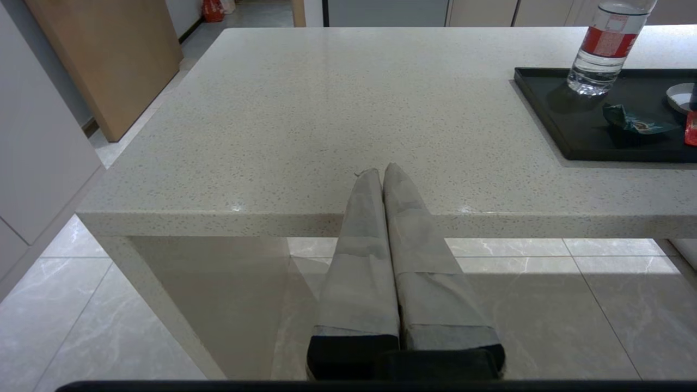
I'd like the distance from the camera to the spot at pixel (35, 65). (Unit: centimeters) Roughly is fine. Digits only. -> 143
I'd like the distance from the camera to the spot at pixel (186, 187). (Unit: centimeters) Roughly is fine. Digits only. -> 41
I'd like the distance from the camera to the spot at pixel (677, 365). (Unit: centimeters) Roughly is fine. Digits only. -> 110
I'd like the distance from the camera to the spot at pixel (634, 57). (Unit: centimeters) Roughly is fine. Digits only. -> 67
